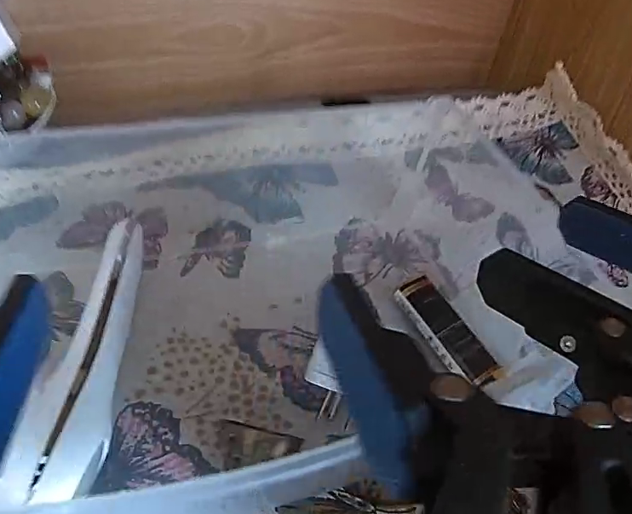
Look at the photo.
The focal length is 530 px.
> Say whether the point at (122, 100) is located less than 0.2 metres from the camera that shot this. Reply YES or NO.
NO
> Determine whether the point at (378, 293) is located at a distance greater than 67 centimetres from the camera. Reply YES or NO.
NO
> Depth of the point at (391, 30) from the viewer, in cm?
40.3 centimetres
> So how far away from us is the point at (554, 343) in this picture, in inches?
5.0 inches
